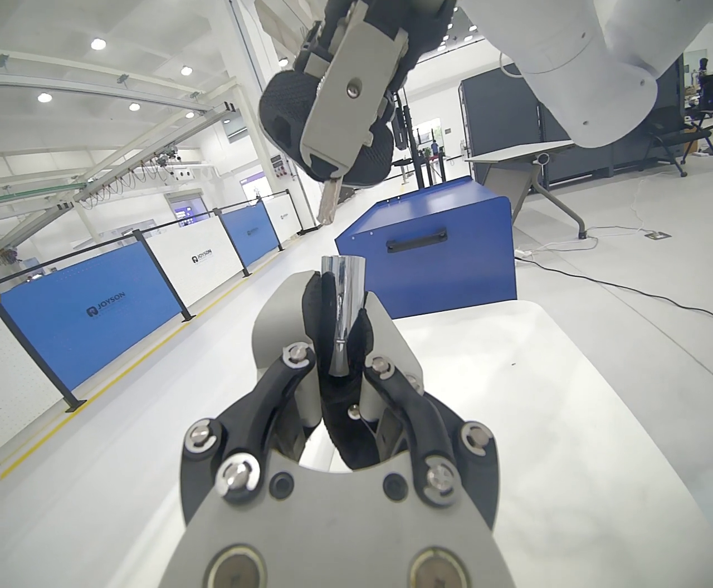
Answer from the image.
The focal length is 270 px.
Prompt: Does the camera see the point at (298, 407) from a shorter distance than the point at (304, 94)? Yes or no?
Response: Yes.

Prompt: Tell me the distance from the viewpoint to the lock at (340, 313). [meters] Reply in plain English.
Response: 0.12 m from the camera.

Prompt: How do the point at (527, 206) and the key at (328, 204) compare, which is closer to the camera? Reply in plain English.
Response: That would be the key at (328, 204).

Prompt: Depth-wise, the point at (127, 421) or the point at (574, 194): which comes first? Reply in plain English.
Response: The nearer one is the point at (127, 421).

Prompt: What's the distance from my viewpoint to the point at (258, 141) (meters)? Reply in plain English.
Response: It's 5.23 m away.

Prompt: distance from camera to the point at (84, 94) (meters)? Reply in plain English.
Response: It's roughly 3.84 m from the lens.

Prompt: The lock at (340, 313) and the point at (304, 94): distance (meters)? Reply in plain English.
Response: roughly 0.09 m

